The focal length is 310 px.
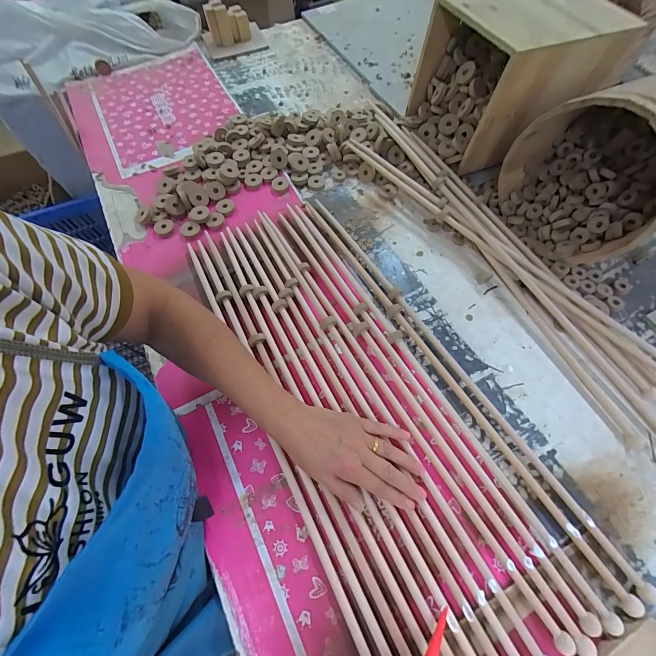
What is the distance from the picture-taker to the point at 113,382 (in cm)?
25.3

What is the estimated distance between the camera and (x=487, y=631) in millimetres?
337

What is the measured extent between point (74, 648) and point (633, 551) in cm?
54.3

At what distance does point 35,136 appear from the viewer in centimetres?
85.1

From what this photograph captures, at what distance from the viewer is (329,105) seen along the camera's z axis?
2.395 feet

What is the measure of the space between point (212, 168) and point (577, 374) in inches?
28.71

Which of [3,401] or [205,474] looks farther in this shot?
[205,474]

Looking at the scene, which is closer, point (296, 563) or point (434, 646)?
point (434, 646)

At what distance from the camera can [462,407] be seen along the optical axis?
0.438 meters

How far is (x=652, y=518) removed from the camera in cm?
38.0

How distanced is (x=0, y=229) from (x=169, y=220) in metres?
0.386

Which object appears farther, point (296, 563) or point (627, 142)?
point (627, 142)

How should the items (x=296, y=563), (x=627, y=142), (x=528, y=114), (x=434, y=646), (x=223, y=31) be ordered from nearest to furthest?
(x=434, y=646)
(x=296, y=563)
(x=627, y=142)
(x=528, y=114)
(x=223, y=31)

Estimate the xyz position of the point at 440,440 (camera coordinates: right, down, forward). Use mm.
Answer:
(151, 150, 421)

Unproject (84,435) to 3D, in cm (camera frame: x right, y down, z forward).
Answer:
(-17.7, 7.8, 22.7)

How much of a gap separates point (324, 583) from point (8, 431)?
34.1 cm

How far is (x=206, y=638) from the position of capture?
364 millimetres

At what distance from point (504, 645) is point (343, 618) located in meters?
0.169

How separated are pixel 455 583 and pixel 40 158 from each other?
1.464m

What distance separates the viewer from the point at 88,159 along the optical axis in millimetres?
648

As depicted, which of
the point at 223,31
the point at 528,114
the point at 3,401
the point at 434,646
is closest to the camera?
the point at 3,401

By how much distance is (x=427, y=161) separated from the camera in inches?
23.06

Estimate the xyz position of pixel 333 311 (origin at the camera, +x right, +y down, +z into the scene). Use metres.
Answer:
(0.008, -0.027, 0.490)
